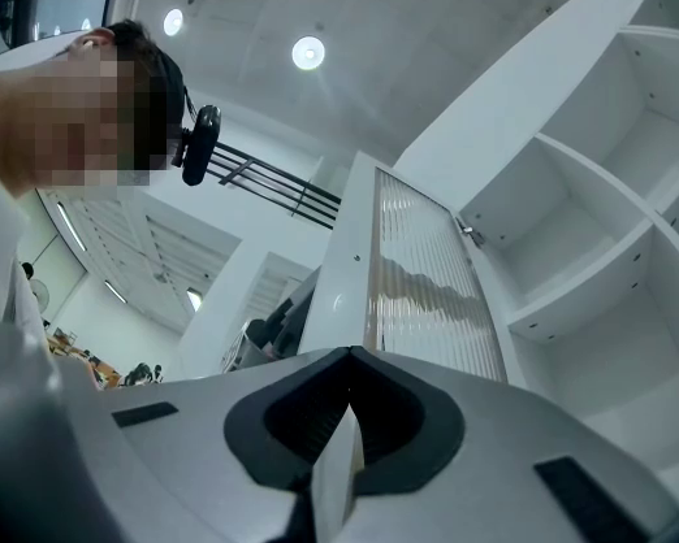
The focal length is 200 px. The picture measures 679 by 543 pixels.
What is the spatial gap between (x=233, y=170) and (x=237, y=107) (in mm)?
2080

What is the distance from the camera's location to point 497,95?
0.663m

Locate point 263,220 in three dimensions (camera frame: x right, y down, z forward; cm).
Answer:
(-62.4, -41.0, 151.8)

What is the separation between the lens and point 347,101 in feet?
10.507

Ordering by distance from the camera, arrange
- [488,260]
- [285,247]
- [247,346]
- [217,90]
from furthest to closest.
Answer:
[217,90] → [285,247] → [488,260] → [247,346]

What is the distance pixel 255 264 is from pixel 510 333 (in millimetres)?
1344

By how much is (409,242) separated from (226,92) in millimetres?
4992

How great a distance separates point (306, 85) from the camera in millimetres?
2996

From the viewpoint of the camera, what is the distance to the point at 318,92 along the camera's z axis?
3.109m

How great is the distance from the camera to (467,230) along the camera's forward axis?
387mm

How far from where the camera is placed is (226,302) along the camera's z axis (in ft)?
3.552

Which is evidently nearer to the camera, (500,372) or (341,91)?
(500,372)

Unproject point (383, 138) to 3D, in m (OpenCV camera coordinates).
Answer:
(0.948, -2.934, 3.708)

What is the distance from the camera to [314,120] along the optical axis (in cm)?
356.2

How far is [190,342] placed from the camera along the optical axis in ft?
2.908

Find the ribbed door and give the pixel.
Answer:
[422, 283]

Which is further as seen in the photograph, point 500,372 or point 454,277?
point 454,277

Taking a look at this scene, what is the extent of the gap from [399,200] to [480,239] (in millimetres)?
239
